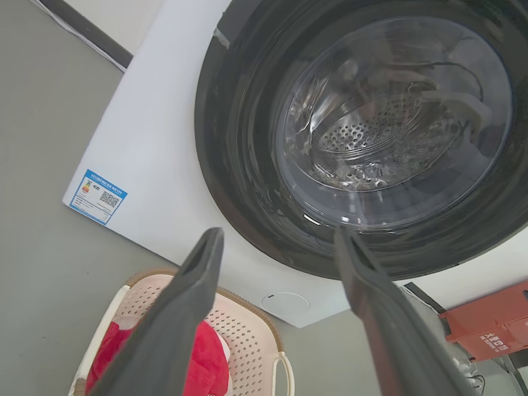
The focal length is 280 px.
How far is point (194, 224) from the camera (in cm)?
47.8
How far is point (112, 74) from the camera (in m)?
0.778
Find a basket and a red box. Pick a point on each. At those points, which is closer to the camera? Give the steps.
Basket: at (249, 338), depth ≈ 51.3 cm
Red box: at (506, 319), depth ≈ 110.7 cm
Depths: 51.3 < 110.7
Closer to the camera: basket
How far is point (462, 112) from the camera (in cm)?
35.4
